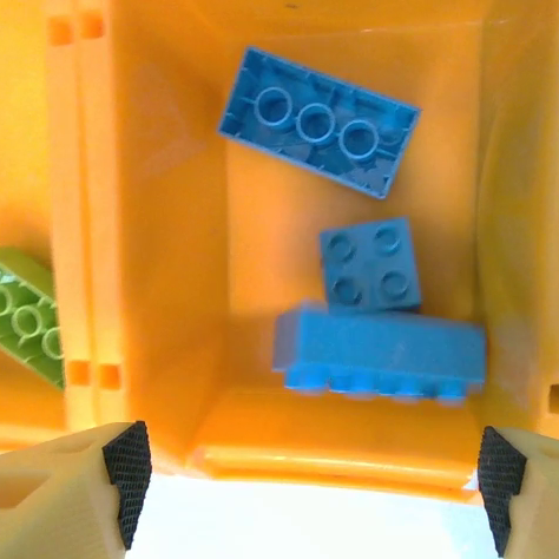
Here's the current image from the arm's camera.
Operator: Would the yellow bin @ [78, 106] appear on the right or left if this photo were shown mirrored?
Robot: Right
Operator: Pushing a blind up over this picture from the bottom, which disappears first: the lime green lego @ [5, 298] or the blue brick @ [346, 132]?
Robot: The lime green lego
Operator: Printed on a clear overhead transparency and flipped over, which side of the lime green lego @ [5, 298] would the blue brick @ [346, 132] show up on, left or right?
Robot: Left
Operator: If the blue brick @ [346, 132] and the lime green lego @ [5, 298] were packed into a tray keeping their left-to-right order from the photo, which end would the blue brick @ [346, 132] go in, right or left?
Robot: Right
Operator: Suppose the image is mirrored across its horizontal midline. Is the yellow bin @ [78, 106] then right or left of centre?
Robot: Left
